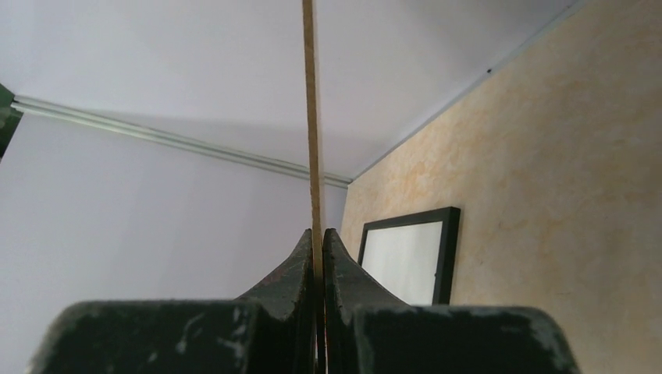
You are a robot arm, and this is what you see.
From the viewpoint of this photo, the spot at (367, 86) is 57.6 cm away.
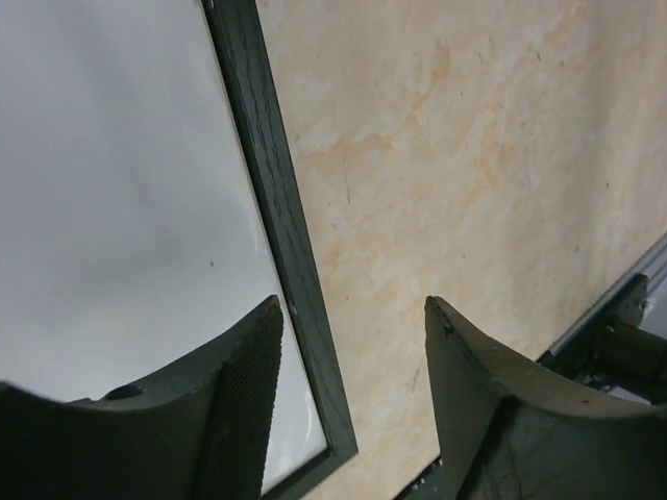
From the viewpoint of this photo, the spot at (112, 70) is 14.6 cm away.
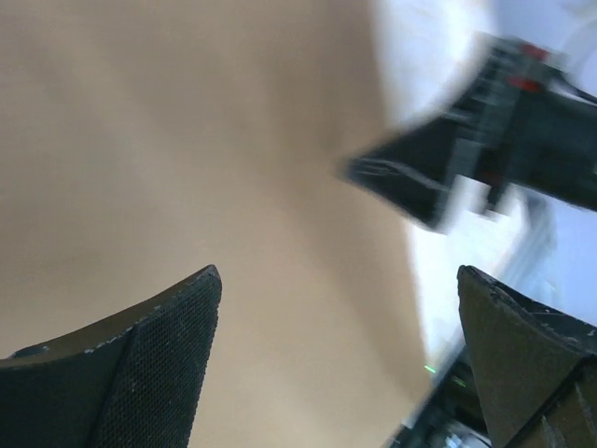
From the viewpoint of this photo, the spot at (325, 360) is 31.3 cm away.
